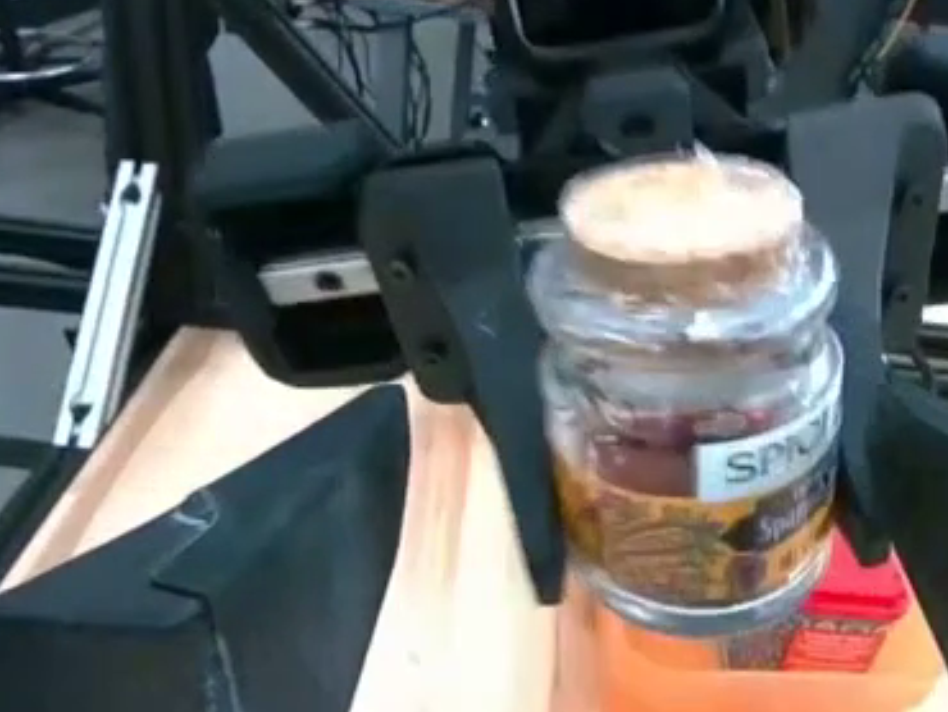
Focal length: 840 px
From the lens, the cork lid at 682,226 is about 10.1 cm away.
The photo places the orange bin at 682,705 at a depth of 29.5 cm.
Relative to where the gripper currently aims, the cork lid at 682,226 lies 0.2 cm right and 2.7 cm up.
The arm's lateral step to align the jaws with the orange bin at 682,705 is 2.5 cm right.
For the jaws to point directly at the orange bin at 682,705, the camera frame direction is down.
